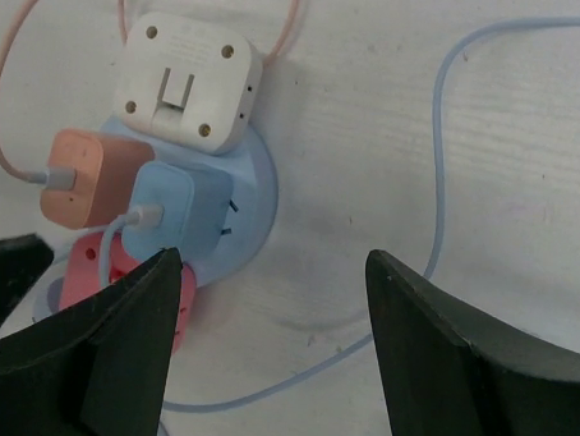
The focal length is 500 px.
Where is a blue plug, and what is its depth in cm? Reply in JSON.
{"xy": [192, 194], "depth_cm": 20.0}
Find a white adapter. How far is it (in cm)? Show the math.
Position in the image: (192, 73)
Opposite edges: (125, 65), (253, 100)
Size in pixels = √((253 - 125)² + (100 - 65)²) = 133 px
Physical size ≈ 6.4 cm
Distance from the camera = focal length × physical size / size in pixels = 500 × 6.4 / 133 = 24.1 cm
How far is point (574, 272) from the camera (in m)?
0.220
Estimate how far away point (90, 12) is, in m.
0.295
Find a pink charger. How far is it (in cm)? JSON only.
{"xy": [81, 284], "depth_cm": 24.9}
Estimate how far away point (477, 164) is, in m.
0.231
